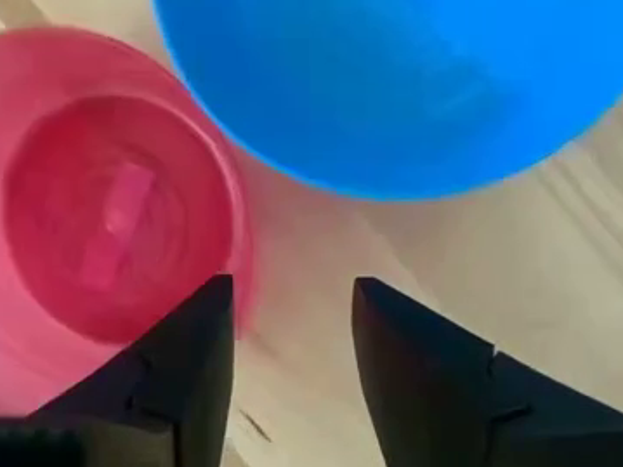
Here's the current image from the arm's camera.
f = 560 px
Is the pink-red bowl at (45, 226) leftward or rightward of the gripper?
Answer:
left
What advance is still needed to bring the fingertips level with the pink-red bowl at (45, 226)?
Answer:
0.103 m
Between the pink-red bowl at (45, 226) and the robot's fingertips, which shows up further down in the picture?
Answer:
the robot's fingertips
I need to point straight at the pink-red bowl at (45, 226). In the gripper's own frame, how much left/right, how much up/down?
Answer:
left: 0.089 m, then down: 0.022 m
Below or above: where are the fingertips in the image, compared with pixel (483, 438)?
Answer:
above
